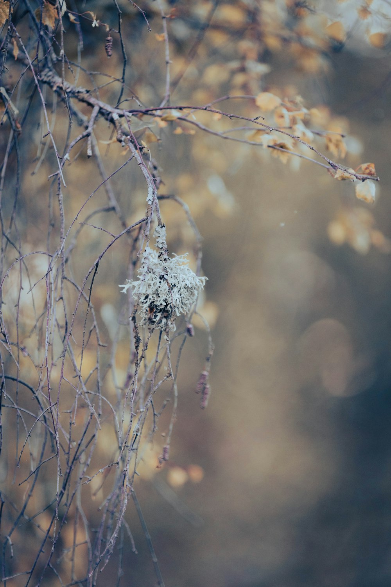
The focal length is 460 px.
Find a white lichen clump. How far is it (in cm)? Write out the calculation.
Position in the image: (164, 285)
Edges: (163, 225), (164, 329)
Span in pixels = √((164 - 163)² + (329 - 225)²) = 104 px
Actual span ≈ 7.3 cm
Depth = focal length × actual span / span in pixels = 460 × 7.3 / 104 = 32.3 cm
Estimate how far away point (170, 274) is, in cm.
32.3
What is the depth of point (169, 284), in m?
0.311
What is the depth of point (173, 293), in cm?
32.3
